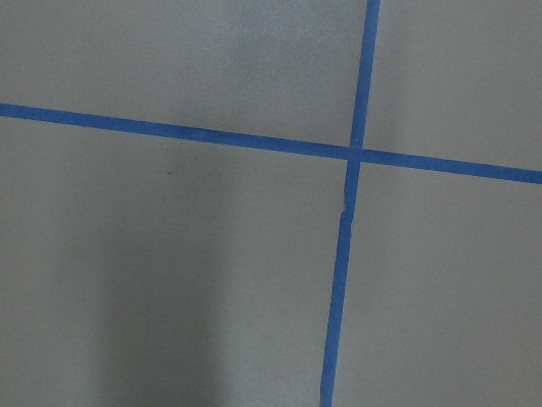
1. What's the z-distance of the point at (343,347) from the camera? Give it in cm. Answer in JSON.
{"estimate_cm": 36.1}
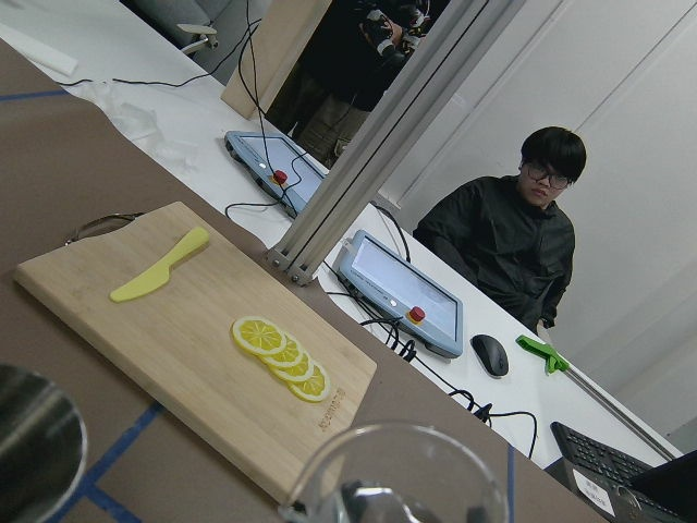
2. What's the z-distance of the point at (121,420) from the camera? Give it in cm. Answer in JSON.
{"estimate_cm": 40.6}
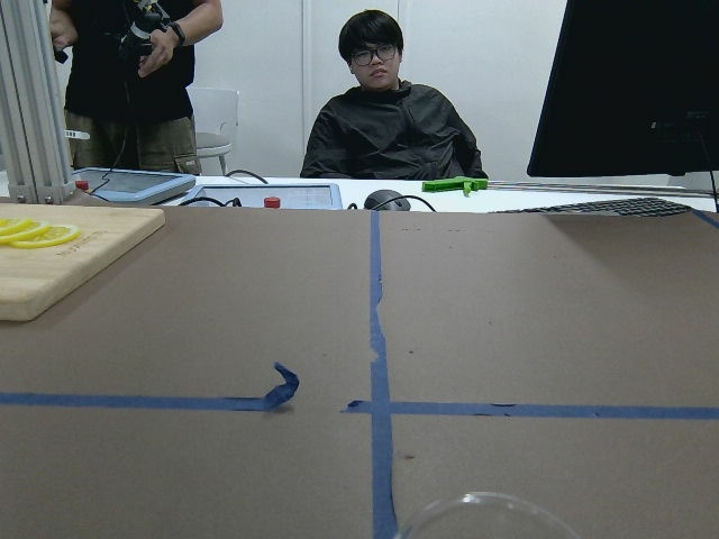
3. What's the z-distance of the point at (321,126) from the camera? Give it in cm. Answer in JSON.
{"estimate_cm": 166.9}
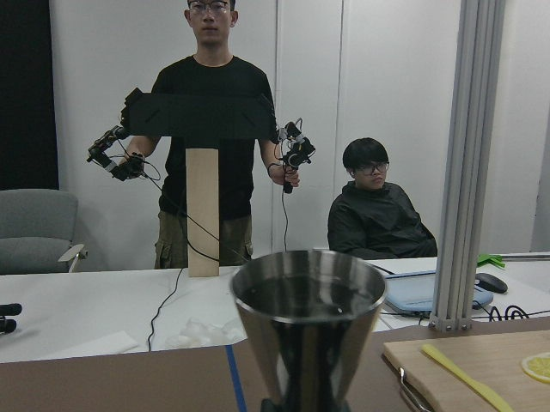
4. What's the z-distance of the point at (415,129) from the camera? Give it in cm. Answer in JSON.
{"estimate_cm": 276.2}
